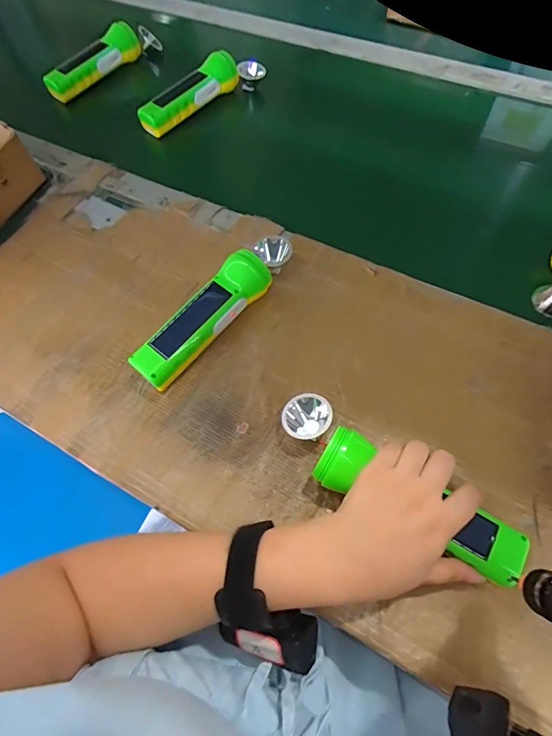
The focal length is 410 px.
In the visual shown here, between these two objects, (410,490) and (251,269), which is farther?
(251,269)

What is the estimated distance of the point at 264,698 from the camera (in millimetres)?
264

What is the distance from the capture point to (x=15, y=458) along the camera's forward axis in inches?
47.07

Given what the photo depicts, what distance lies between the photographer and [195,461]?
37.0 cm

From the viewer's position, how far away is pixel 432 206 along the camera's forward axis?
87.4 centimetres

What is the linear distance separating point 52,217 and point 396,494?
0.52 meters

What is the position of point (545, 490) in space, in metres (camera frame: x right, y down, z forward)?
(0.228, 0.103, 0.343)

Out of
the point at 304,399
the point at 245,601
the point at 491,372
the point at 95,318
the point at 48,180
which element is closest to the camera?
the point at 245,601

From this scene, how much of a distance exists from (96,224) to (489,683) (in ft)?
1.96

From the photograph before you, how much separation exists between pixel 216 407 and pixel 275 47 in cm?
58.8

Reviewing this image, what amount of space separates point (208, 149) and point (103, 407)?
1.652 ft

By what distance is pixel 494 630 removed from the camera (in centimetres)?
30.4

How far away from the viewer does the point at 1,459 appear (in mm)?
1185

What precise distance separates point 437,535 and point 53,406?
36.1 cm

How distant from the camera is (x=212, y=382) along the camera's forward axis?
1.346ft

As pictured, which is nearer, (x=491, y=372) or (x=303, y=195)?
(x=491, y=372)

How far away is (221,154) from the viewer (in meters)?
0.71

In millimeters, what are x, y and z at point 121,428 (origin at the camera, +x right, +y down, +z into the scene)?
(-148, 58, 388)

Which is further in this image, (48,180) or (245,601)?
(48,180)

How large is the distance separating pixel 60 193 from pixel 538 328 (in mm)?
604

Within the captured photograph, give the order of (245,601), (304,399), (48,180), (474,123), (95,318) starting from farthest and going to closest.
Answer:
(474,123) > (48,180) > (95,318) > (304,399) > (245,601)

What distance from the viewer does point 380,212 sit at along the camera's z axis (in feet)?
2.93

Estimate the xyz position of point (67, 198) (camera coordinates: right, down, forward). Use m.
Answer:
(-0.277, -0.225, 0.538)
